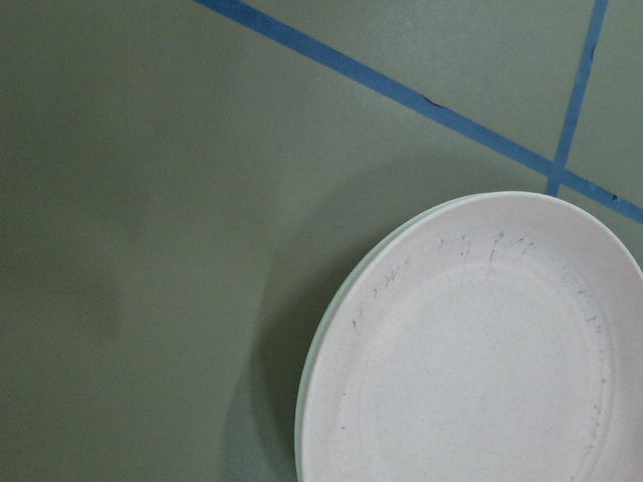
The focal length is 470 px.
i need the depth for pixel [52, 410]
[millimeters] 201
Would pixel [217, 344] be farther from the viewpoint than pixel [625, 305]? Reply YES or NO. NO.
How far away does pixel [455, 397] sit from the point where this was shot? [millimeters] 251
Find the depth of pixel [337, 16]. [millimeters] 238
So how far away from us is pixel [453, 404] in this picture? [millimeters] 251
